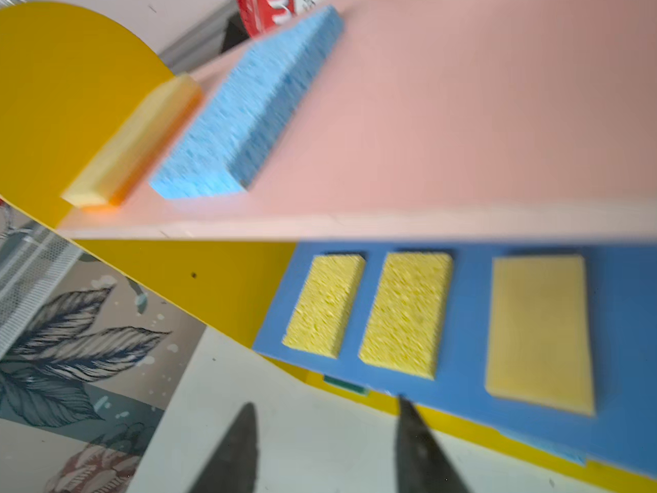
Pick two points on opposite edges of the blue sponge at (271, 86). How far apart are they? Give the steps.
Physical span: about 13.0 cm
Edge pixels: (187, 197), (332, 7)
Span in pixels = sqrt((332 - 187)^2 + (197 - 7)^2) = 239 px
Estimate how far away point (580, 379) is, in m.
0.246
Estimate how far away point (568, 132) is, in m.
0.082
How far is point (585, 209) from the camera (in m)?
0.072
